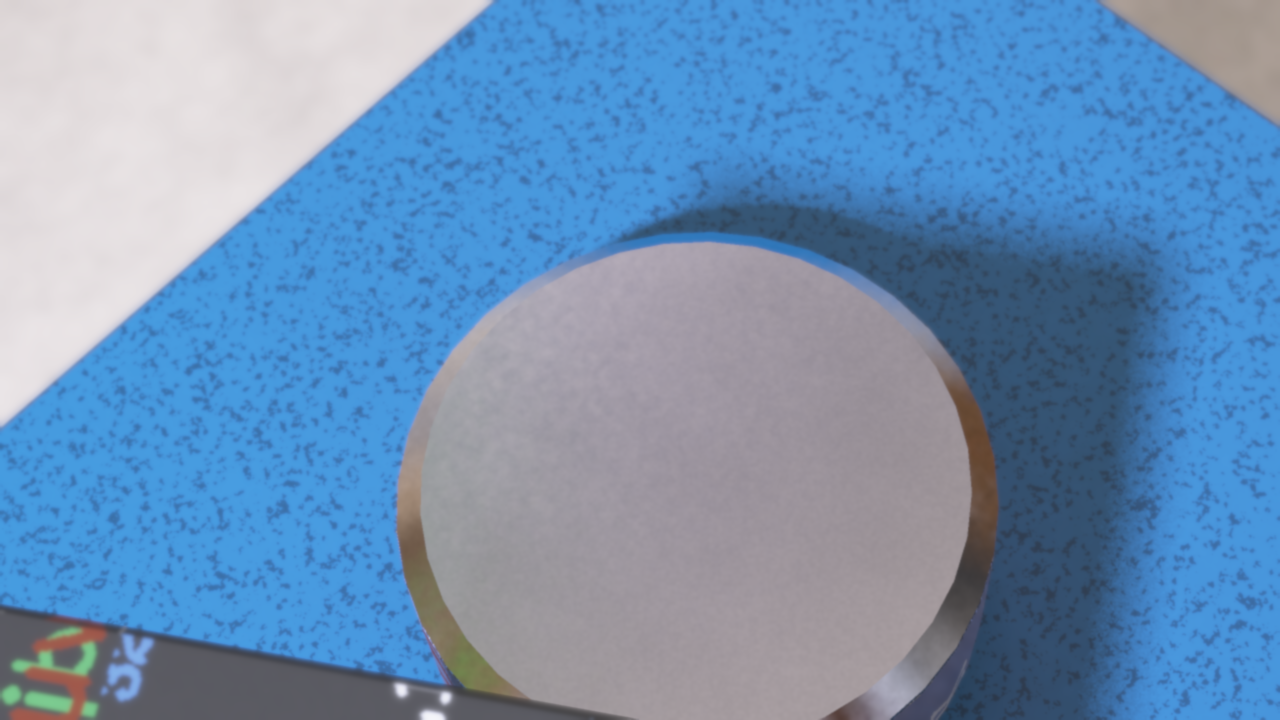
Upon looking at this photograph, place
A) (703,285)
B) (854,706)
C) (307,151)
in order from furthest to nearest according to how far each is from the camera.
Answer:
(307,151) > (703,285) > (854,706)

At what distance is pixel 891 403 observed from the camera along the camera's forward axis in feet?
1.081

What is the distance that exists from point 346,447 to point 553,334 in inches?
1.98

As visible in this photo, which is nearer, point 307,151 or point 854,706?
point 854,706

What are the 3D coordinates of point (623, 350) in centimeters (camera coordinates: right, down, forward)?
(-0.2, -0.1, 33.6)

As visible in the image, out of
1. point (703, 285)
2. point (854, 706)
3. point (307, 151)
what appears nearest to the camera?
point (854, 706)

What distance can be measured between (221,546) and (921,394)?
11.3 cm

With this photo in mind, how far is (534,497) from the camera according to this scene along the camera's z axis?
1.070 ft

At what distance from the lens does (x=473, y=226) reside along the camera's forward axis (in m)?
0.387

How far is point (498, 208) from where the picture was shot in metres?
0.389

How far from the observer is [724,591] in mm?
318

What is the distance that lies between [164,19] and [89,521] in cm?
115.9

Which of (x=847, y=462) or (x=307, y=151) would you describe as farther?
(x=307, y=151)

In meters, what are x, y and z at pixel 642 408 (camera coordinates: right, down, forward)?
(0.000, 0.007, 0.331)

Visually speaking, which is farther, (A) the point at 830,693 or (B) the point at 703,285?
(B) the point at 703,285

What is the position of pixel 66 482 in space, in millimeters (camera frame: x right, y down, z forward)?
(-91, 19, 370)

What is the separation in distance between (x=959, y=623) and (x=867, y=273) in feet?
0.261

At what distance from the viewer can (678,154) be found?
1.284ft

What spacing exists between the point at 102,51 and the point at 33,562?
3.793 feet

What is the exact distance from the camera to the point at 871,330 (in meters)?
0.335

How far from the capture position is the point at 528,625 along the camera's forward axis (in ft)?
1.042

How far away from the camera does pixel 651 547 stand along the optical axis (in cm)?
32.2

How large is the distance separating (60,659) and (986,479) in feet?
0.627
